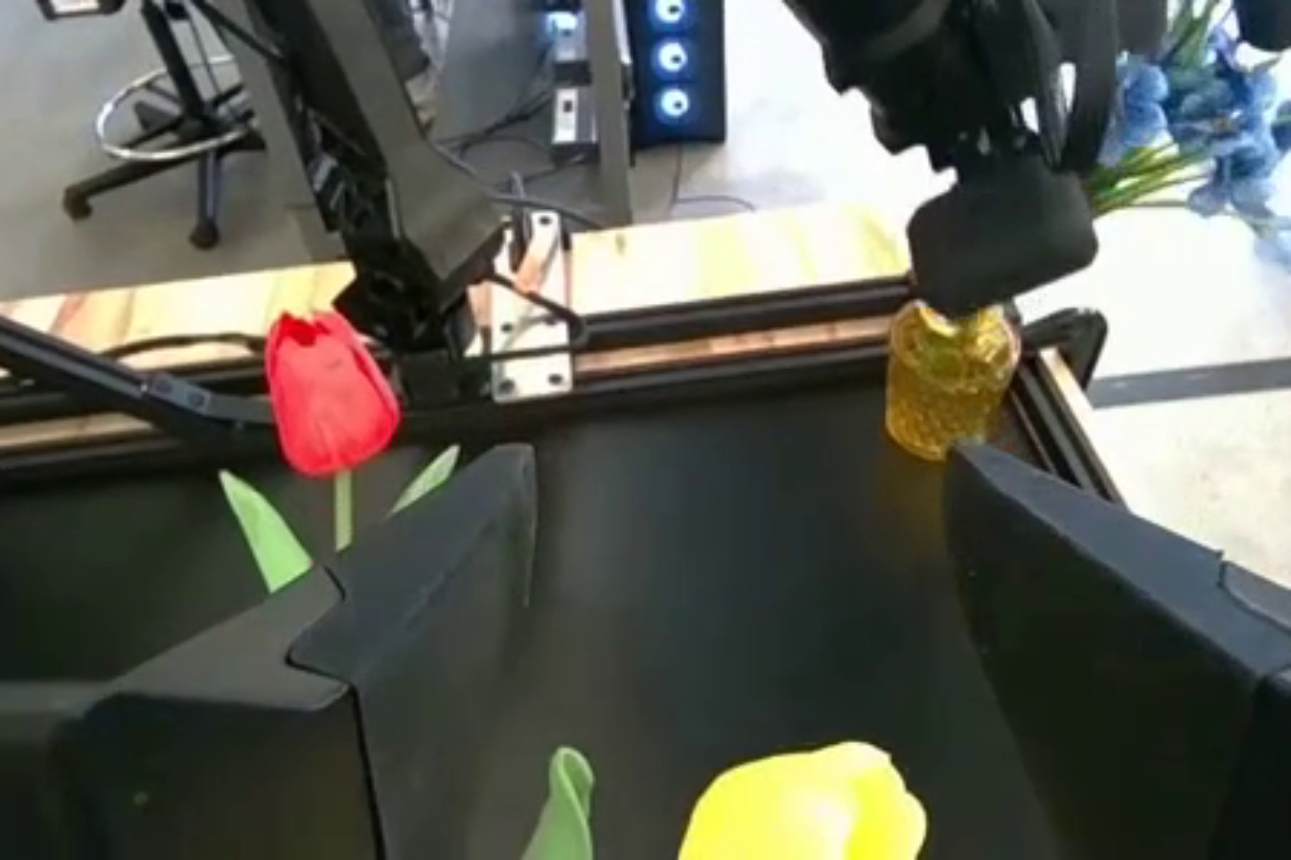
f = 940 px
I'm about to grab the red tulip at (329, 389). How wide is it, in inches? about 1.2 in
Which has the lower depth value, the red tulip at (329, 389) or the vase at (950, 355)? the red tulip
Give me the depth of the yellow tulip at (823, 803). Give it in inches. about 6.0 in
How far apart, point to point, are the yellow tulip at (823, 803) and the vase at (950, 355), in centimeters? about 38.7 cm
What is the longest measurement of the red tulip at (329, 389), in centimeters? about 4.3 cm
